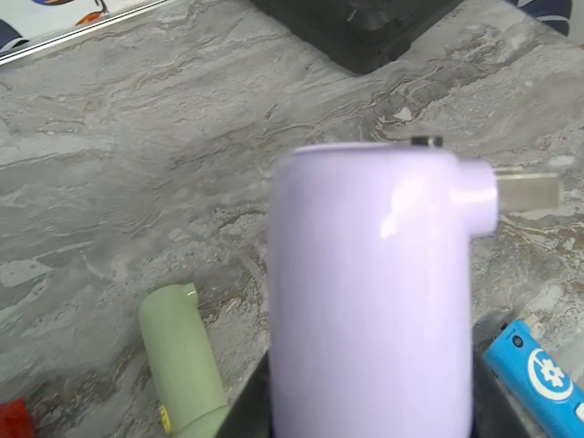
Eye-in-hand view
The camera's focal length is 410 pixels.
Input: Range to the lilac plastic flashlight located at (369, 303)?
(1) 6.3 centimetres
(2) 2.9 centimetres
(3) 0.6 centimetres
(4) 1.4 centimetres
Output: (1)
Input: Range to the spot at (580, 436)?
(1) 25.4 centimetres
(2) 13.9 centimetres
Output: (1)
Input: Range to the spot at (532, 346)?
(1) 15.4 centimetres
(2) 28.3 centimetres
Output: (2)
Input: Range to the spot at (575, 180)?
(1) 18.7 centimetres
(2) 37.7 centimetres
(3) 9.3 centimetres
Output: (2)
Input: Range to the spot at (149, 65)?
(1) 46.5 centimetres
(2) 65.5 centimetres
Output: (1)
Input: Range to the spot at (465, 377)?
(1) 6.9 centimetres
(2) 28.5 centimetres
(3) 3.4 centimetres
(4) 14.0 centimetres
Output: (1)
